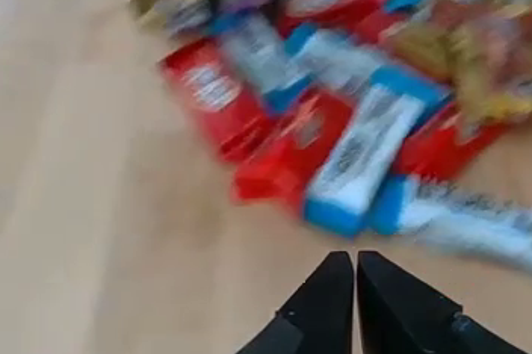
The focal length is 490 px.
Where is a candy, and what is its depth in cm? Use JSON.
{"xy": [464, 223], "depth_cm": 20.9}
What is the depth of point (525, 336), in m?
0.194
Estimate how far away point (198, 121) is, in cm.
25.0
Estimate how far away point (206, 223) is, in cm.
21.9
